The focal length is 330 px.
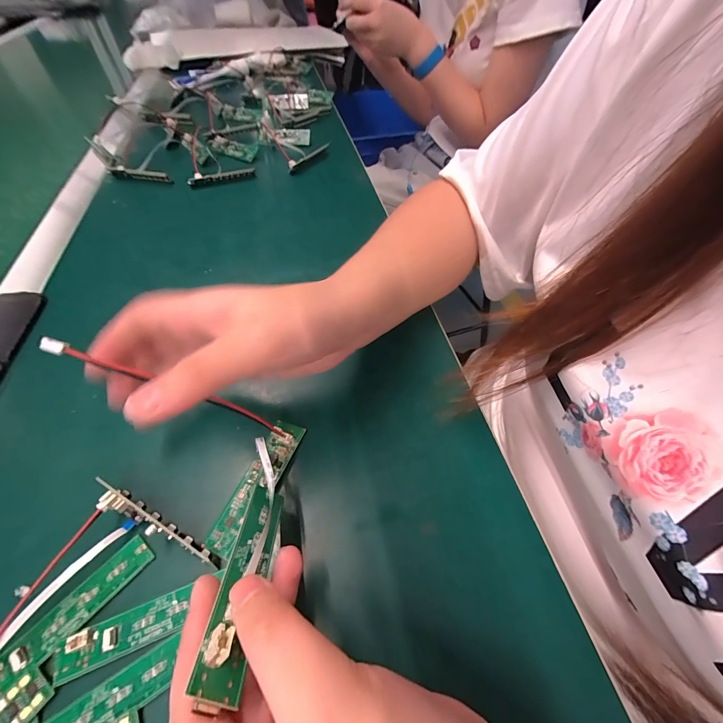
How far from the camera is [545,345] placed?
18.0 centimetres

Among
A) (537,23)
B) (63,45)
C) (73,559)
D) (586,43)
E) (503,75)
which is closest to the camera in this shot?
(73,559)

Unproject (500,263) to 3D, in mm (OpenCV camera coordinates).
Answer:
(119, -84, 279)

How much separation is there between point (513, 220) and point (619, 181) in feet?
0.308

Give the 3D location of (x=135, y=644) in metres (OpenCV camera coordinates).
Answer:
(-0.108, 0.135, 0.155)

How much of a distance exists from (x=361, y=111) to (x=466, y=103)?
510 millimetres

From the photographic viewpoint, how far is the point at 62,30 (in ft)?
4.095

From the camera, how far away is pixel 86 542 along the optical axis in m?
0.171

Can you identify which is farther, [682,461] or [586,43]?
[586,43]

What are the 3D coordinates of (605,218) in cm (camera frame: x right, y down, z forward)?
(13.0, -7.6, 17.3)

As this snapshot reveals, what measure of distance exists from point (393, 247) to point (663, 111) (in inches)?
5.73

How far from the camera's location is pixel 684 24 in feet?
0.469

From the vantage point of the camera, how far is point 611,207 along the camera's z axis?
0.171 metres

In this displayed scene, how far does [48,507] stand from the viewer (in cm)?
19.3

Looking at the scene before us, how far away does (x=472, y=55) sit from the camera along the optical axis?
553mm

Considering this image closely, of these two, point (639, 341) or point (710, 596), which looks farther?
point (639, 341)

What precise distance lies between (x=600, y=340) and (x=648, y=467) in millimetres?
61

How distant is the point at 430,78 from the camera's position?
0.572 meters

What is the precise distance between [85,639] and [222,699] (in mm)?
105

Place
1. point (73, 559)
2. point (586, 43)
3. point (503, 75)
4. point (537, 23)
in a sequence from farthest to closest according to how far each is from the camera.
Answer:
point (503, 75), point (537, 23), point (586, 43), point (73, 559)

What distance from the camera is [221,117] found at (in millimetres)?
577

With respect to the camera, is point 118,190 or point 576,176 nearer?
point 576,176

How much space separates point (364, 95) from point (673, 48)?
1.173 meters
